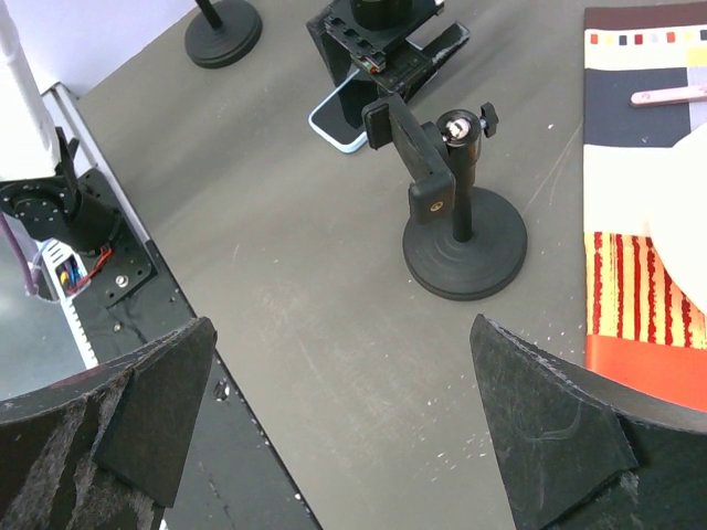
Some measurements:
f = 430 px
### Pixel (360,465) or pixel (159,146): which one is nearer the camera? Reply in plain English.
The closer one is pixel (360,465).

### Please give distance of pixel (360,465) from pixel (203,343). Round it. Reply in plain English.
Just about 27 cm.

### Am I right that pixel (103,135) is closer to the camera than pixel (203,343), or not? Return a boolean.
False

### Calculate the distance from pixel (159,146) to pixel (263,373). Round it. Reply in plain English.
It comes to 34 cm.

